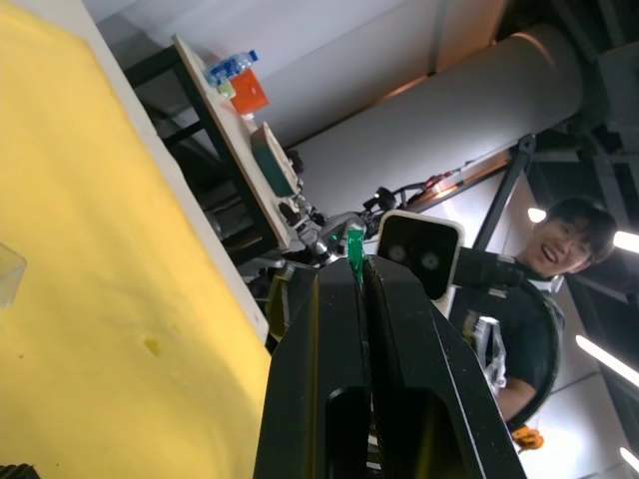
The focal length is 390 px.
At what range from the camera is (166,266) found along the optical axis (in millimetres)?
406

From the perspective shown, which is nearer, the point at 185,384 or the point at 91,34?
the point at 185,384

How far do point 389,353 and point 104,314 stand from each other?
0.28m

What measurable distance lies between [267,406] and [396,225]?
16.5 centimetres

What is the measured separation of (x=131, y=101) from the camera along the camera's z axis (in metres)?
0.57

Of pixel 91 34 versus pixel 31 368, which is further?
pixel 91 34

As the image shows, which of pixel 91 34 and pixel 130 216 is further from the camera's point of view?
pixel 91 34

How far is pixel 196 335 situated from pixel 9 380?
0.668ft

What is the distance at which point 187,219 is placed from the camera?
54.2cm

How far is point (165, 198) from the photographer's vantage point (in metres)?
0.51

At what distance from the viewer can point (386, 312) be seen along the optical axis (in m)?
0.07

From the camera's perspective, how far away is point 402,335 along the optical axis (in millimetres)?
66

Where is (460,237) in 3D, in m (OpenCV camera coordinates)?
(0.074, -0.002, 0.204)

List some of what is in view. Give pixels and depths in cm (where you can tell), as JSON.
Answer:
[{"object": "green fuse", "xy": [353, 253], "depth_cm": 9.7}, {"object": "person", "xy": [539, 300]}]

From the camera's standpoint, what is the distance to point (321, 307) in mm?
71

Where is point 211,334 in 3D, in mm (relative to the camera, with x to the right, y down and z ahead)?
(-118, 104, 427)

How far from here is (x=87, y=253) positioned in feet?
0.97

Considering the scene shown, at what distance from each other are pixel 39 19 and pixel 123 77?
0.556 ft
